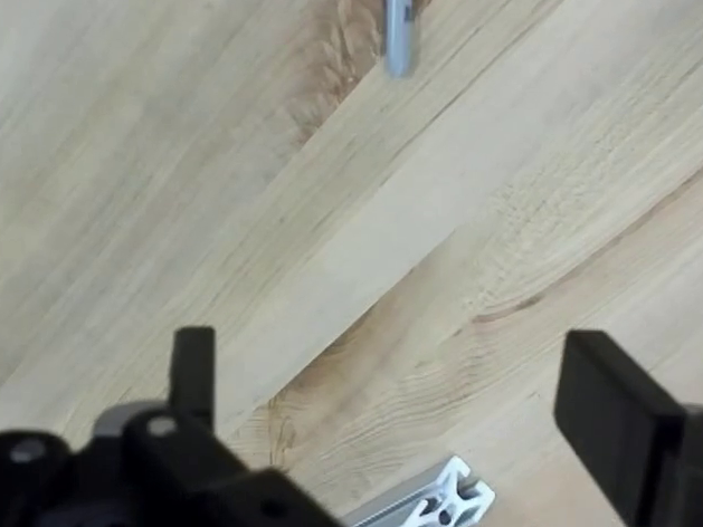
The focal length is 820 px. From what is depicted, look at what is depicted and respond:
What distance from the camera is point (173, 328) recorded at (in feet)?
1.516

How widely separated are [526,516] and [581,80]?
25.7cm

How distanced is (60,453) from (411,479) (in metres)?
0.406

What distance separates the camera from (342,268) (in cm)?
43.6

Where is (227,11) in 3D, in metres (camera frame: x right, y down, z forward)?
(-0.058, -0.118, 0.382)

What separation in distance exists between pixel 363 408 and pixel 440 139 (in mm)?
164

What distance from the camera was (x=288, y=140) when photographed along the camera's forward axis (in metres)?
0.407

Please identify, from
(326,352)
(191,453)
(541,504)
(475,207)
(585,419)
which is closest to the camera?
(191,453)

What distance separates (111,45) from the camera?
1.285 feet

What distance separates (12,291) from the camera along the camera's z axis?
1.511 ft

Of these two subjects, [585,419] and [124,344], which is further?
[124,344]

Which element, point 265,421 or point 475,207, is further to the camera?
point 265,421

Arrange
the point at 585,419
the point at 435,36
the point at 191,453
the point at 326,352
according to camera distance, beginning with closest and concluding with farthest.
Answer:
the point at 191,453 → the point at 585,419 → the point at 435,36 → the point at 326,352

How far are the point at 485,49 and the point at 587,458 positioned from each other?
25.9 cm

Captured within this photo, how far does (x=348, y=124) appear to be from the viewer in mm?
401

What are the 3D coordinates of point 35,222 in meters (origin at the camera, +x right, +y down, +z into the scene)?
(-0.176, -0.023, 0.439)

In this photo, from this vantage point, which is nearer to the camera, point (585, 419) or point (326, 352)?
point (585, 419)

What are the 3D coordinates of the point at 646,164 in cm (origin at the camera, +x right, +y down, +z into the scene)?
(13.3, -4.5, 40.0)

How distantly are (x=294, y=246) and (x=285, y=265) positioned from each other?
1.2 centimetres

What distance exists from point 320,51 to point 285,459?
9.70 inches

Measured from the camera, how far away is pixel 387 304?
0.444m

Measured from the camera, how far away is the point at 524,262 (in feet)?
1.401

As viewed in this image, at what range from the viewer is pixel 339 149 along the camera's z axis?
40.7cm
